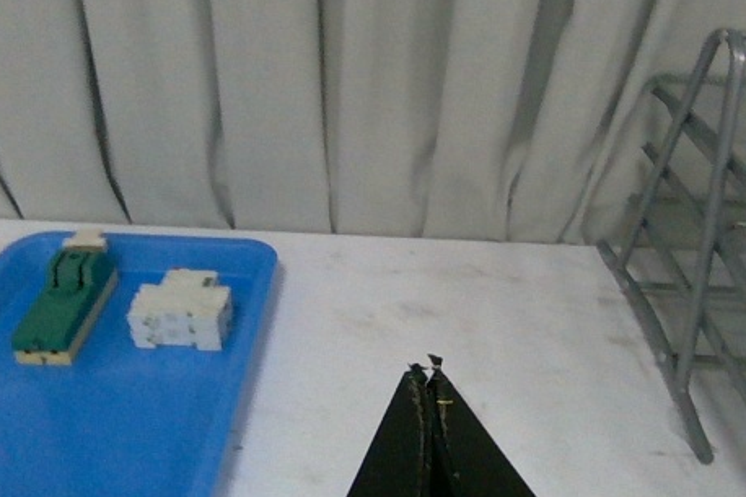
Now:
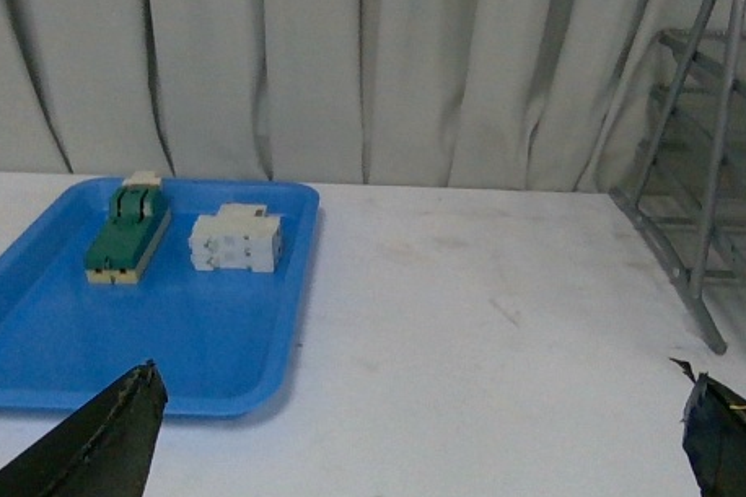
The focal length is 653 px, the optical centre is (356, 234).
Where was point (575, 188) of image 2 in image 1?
[560, 239]
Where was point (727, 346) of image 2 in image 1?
[714, 453]
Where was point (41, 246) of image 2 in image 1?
out of view
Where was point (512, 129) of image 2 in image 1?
[489, 181]
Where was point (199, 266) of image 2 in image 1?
[140, 343]
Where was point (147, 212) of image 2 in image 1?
[87, 280]
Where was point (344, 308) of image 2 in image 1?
[293, 398]
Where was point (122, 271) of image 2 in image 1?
[54, 352]
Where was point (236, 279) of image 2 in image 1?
[180, 357]
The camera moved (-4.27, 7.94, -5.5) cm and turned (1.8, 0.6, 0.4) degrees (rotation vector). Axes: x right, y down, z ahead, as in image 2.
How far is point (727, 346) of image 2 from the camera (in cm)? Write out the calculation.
In image 1: (714, 453)
Lens distortion: small
Corrected for the turn = (714, 453) rotated by (-1.8, -0.6, -0.4) degrees = (711, 472)
Disparity in y = 472 - 346 = 126 px
Pixels from centre = 472 - 234 = 238 px
Depth = (focal length * move down - pixels from centre * move ahead) / disparity = (653 * 7.94 - 238 * (-5.5)) / 126 = (5184.82 - (-1309)) / 126 = 6493.82 / 126 = 51.5 cm
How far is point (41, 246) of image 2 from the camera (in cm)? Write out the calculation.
In image 1: out of view, so can't triangulate
Depth by eye ≈ 59.3 cm
